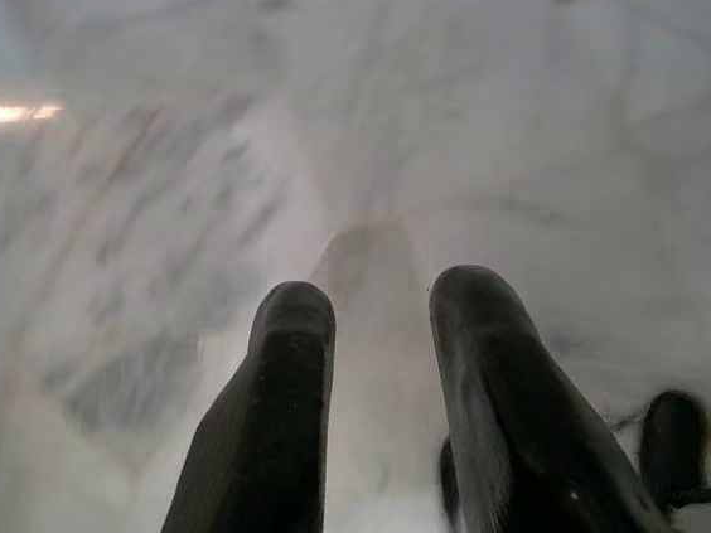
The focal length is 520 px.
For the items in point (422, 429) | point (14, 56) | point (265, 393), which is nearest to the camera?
point (265, 393)

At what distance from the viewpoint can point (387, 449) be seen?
61.3cm

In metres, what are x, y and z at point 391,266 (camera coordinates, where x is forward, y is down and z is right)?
(0.645, 0.000, 0.045)

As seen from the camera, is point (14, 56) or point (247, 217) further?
point (14, 56)

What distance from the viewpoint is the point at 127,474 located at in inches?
24.64

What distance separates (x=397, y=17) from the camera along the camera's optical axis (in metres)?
0.751

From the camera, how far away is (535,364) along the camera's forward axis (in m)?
0.068

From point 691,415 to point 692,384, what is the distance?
0.121ft

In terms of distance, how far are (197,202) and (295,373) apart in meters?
0.639

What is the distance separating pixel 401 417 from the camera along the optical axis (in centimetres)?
61.8

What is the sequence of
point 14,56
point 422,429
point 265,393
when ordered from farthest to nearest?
point 14,56
point 422,429
point 265,393

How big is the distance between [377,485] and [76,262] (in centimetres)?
47.5

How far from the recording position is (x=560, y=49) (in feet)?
2.567

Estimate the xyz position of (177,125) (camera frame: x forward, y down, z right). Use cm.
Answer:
(70.6, -19.5, -24.7)

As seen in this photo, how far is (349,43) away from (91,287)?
0.484 metres

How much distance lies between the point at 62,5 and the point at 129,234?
45.1 centimetres

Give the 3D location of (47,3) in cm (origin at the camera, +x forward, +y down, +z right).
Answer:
(82.6, -42.8, -50.1)

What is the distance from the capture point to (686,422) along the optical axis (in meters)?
0.600

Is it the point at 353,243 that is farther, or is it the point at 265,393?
the point at 353,243

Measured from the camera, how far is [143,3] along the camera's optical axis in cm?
80.7

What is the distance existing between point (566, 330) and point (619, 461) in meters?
0.615

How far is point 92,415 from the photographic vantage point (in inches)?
25.03

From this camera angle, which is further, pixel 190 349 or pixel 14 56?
pixel 14 56
